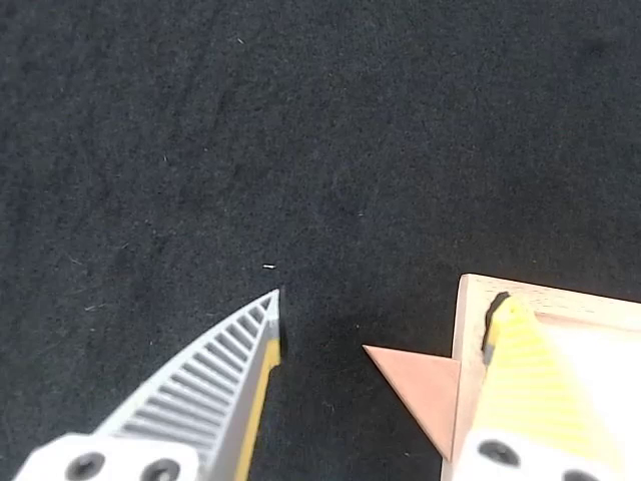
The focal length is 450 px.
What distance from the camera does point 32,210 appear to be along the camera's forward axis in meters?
0.16

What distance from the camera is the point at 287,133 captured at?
7.05 inches

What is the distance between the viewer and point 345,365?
0.542 feet

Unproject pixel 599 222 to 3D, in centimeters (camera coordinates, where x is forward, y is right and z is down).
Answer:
(18.8, 11.9, -0.5)

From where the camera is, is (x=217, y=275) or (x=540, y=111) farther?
(x=540, y=111)

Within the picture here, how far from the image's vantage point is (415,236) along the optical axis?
17.7 cm

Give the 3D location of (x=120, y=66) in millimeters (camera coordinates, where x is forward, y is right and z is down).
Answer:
(176, -73, -64)

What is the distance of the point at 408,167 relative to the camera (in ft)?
0.60

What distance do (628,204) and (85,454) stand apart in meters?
0.21

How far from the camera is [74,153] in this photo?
0.549 ft

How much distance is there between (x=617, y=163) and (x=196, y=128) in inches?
6.91

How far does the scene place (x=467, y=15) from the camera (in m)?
0.20

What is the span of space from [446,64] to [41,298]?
18.0cm

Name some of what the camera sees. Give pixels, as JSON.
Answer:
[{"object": "pink triangle", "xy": [421, 381]}]

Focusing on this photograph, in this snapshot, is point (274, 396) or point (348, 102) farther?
point (348, 102)

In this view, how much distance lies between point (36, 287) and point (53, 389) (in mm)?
35

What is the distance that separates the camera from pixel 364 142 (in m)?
0.18

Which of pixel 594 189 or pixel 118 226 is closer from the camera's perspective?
pixel 118 226
